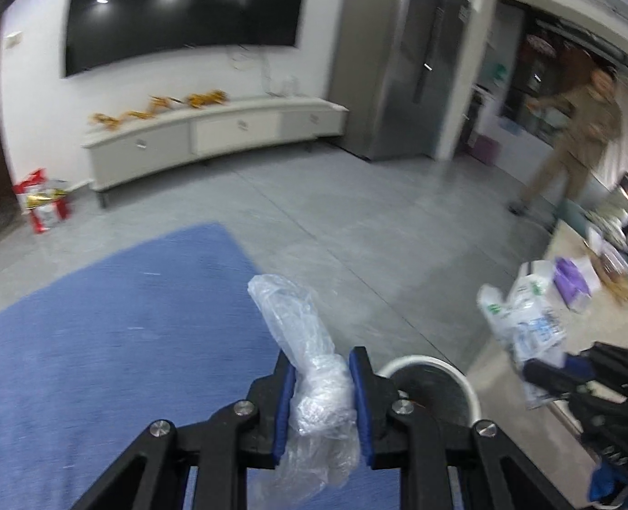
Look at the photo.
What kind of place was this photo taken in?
It was taken indoors, in what looks like the living area of a home.
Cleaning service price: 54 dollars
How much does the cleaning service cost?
The cleaning service costs 54 dollars.
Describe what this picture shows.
A black gripper holds a crumpled clear plastic bag over a round bin in a home, with a low cabinet along the wall and a person in brown clothes in the background.
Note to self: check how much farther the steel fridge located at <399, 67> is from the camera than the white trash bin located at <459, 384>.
110.4 centimetres
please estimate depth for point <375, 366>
79.0 centimetres
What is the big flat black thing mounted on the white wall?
It looks like a wall-mounted television.
